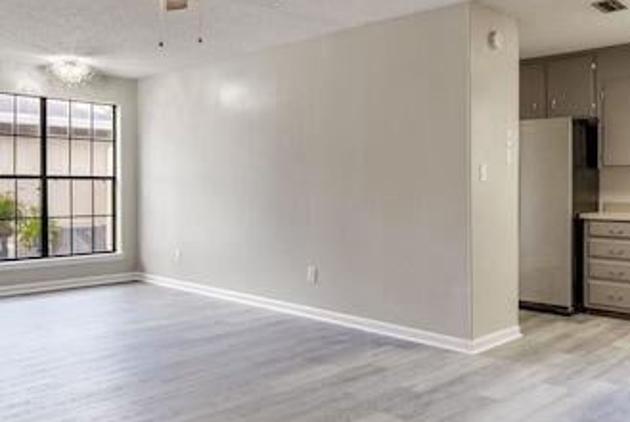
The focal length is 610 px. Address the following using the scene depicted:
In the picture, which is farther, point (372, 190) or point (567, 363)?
point (372, 190)

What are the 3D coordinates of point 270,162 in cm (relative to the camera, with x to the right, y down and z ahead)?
(-43, -46, 572)

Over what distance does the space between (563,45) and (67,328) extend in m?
5.07

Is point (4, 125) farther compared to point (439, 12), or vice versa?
point (4, 125)

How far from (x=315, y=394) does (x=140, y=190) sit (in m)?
4.67

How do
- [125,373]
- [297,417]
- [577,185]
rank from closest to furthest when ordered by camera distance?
[297,417] < [125,373] < [577,185]

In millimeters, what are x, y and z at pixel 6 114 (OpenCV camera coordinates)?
(-3426, -1074, 6512)

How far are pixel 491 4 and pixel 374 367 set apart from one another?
2.65m

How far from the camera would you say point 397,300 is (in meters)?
4.76

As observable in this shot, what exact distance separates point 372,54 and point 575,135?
216 cm

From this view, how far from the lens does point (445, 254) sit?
4.45 metres

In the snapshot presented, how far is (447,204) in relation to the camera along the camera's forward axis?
14.6ft

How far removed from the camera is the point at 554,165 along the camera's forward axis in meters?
5.68

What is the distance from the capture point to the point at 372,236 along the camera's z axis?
16.1 ft

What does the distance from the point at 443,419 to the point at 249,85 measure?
3.82 meters

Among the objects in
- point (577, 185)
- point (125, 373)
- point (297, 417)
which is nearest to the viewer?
point (297, 417)

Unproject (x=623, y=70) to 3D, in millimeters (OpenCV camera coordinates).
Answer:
(2857, -1315, 5853)

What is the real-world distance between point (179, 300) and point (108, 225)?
187 centimetres

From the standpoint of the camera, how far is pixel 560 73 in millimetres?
6227

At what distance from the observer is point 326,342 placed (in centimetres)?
455

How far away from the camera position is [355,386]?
3.58 metres

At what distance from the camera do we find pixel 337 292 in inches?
204

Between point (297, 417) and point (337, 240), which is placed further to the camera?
point (337, 240)
